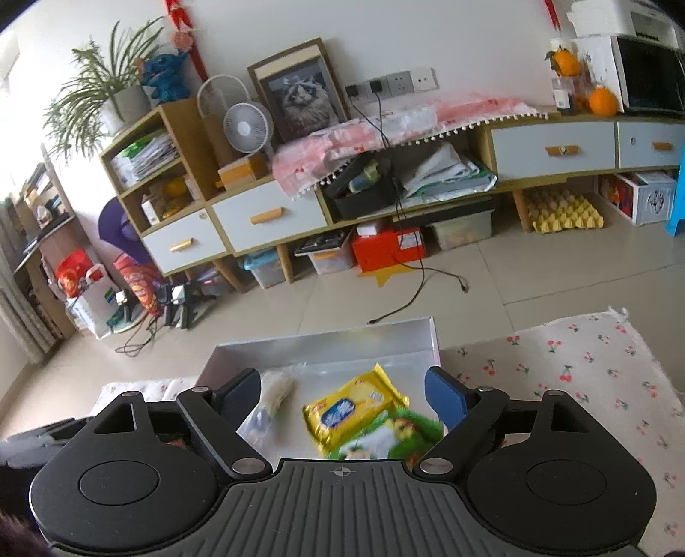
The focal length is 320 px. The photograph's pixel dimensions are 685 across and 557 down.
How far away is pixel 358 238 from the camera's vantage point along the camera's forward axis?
1.05 metres

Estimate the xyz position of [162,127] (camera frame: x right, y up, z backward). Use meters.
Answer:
(-0.649, 0.605, -0.897)

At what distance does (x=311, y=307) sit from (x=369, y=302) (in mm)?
203

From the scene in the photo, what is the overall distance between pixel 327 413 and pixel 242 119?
1.01 metres

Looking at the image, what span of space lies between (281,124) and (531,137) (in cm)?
85.6

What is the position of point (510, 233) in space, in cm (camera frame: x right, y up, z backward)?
(57.8, 21.4, -98.8)

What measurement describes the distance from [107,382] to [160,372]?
1.362ft

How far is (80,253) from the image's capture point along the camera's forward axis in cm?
134.3

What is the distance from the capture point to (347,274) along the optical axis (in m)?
1.12

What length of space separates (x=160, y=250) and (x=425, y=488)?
4.431 feet

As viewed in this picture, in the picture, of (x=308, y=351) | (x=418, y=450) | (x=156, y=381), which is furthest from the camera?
(x=156, y=381)

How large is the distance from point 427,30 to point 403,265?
2.825 feet

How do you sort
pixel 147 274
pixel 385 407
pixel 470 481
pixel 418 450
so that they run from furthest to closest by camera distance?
1. pixel 147 274
2. pixel 385 407
3. pixel 418 450
4. pixel 470 481

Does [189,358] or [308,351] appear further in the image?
[189,358]

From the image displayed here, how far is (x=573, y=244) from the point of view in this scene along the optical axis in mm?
833

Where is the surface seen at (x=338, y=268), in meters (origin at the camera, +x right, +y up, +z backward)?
(-0.019, 0.099, -1.142)

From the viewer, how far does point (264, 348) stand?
350 mm

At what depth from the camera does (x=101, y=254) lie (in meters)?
1.54

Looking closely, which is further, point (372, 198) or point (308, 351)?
point (372, 198)

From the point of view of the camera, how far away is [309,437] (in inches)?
11.05

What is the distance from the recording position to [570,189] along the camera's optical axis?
101.3 cm

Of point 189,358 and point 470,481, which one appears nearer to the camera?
point 470,481

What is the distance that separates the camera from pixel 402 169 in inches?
37.95
